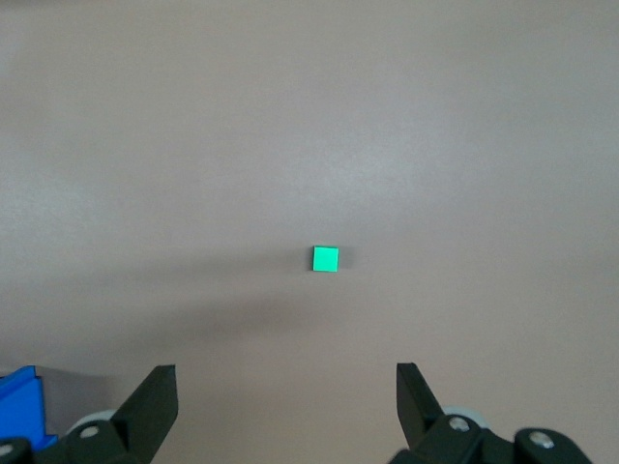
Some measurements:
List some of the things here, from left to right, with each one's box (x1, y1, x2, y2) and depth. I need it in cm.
- blue plastic object: [0, 366, 58, 450], 55.8 cm
- green cube: [313, 246, 339, 273], 56.1 cm

